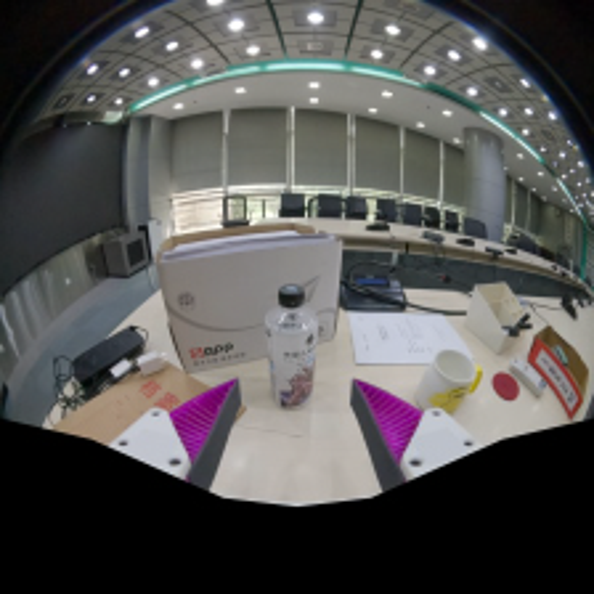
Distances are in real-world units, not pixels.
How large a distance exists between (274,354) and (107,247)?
3.837m

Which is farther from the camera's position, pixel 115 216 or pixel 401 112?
pixel 401 112

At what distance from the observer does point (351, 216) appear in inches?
189.41

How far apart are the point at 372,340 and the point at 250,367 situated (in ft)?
0.880

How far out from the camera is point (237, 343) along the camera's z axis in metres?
0.398

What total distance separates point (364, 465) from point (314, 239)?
14.02 inches

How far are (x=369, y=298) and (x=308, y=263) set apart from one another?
31.6 cm

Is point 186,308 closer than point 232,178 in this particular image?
Yes

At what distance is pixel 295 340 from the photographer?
27.2 cm

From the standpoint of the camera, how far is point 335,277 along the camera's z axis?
41.8 centimetres

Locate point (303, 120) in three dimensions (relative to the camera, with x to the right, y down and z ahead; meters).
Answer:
(0.113, -3.833, 3.991)

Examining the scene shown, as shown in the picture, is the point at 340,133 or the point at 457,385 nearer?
the point at 457,385

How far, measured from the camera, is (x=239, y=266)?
341 mm

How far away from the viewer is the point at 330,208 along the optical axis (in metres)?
4.582

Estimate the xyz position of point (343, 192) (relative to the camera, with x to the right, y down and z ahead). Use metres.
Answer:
(1.014, -2.336, 4.805)

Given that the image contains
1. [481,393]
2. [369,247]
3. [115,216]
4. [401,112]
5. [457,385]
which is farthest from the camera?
[401,112]

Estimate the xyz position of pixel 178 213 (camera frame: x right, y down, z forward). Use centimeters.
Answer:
(-264.3, -182.0, 440.8)

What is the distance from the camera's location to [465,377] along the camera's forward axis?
0.936ft

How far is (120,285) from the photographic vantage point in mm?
2659

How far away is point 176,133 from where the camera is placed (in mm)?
3588

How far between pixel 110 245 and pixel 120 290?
821 mm

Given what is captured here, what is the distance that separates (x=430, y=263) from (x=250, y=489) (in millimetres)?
2168

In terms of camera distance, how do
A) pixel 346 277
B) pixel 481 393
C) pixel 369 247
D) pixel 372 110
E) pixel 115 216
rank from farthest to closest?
pixel 372 110, pixel 115 216, pixel 369 247, pixel 346 277, pixel 481 393
